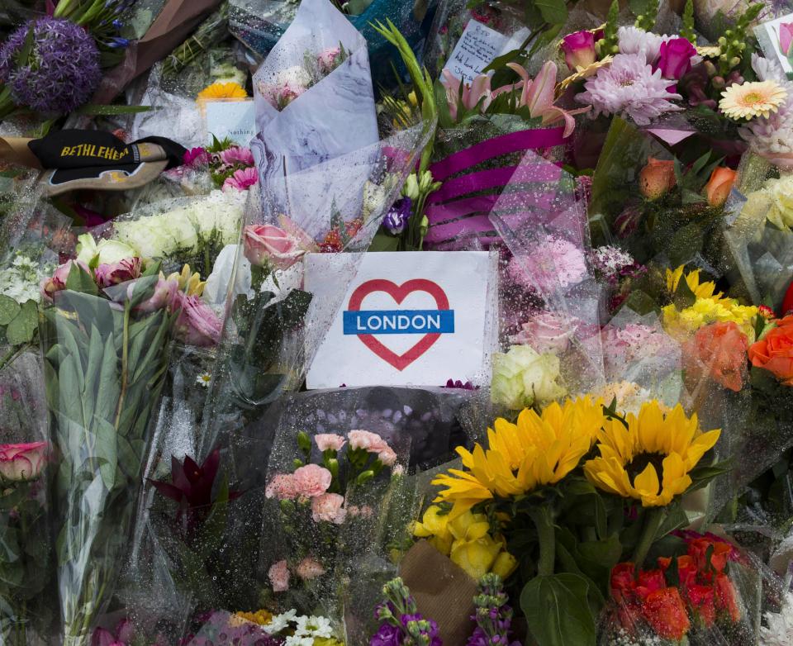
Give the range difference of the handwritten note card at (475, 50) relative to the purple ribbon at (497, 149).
The offset in depth of the handwritten note card at (475, 50) relative to the purple ribbon at (497, 149) is 23 centimetres.
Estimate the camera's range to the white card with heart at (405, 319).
Relative to the camera, the white card with heart at (405, 319) sits at a depth of 134 centimetres.
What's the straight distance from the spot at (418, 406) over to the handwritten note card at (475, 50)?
A string stretched from the spot at (418, 406) to the handwritten note card at (475, 50) would measure 62 centimetres.
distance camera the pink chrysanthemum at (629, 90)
In camera coordinates, the pink chrysanthemum at (629, 90) has a depth of 148 centimetres.
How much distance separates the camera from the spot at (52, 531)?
The spot at (52, 531) has a depth from the camera of 110 centimetres.
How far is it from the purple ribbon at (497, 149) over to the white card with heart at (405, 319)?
As the crow flies, the purple ribbon at (497, 149) to the white card with heart at (405, 319) is 23 centimetres.
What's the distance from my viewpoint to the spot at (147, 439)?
Relative to the camera, the spot at (147, 439) sits at a depth of 115 centimetres.
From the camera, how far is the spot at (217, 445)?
The spot at (217, 445) is at a depth of 116 centimetres.
